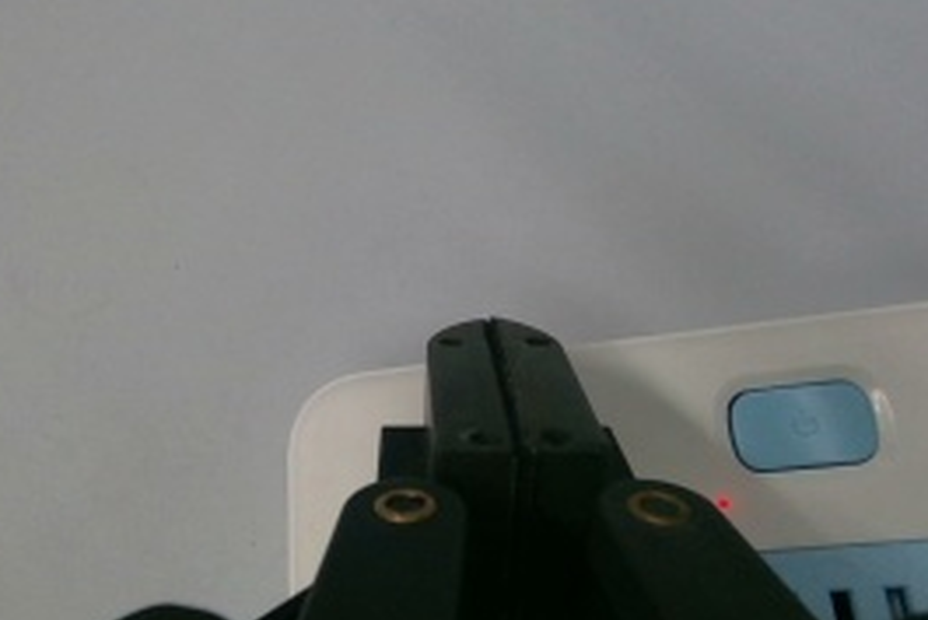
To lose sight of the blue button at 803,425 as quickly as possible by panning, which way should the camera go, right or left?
Left.
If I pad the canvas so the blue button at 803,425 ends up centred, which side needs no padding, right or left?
Left.
